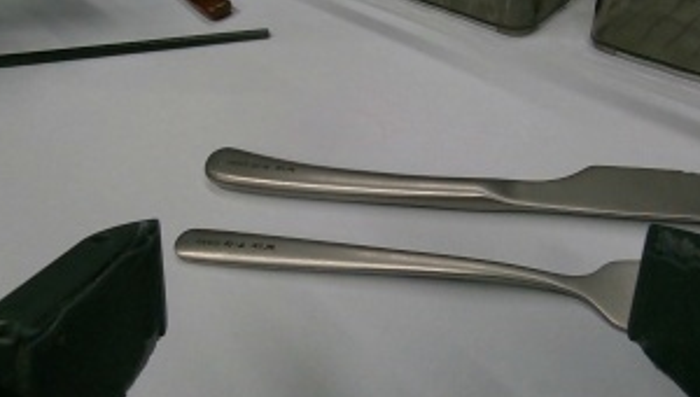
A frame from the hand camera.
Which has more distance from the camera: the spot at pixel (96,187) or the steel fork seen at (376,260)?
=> the spot at pixel (96,187)
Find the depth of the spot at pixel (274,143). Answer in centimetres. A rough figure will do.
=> roughly 20 centimetres
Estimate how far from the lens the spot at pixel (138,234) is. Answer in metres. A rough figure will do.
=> roughly 0.07 metres
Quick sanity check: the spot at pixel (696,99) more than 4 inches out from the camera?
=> yes
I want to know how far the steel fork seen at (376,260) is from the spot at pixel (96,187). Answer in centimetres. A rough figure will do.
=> roughly 13 centimetres
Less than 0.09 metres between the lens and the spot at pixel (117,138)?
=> no
